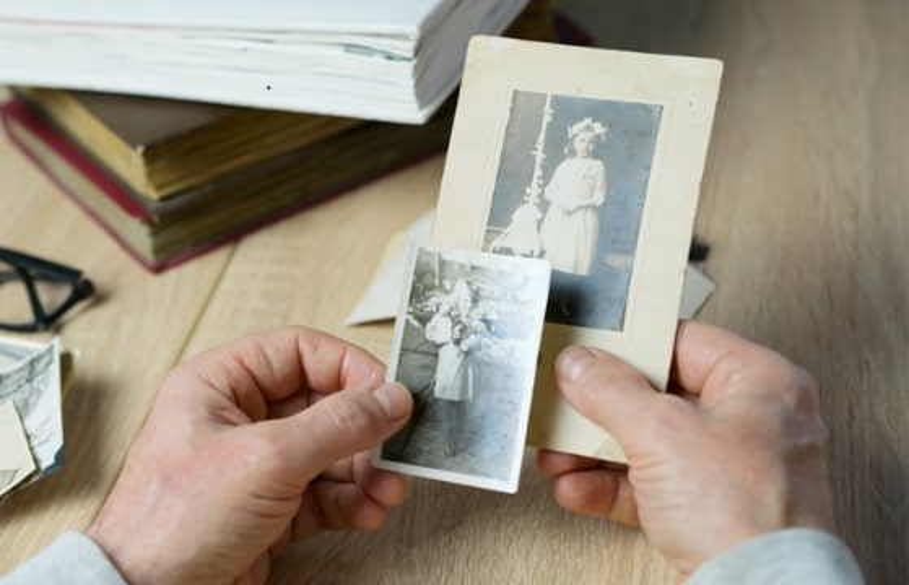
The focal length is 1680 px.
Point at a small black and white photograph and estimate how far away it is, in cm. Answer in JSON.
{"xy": [465, 366], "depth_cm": 65.2}
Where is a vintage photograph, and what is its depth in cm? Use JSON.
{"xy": [584, 199], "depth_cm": 67.0}
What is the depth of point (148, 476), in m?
0.624
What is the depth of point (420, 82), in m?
0.766
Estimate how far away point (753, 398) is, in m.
0.621
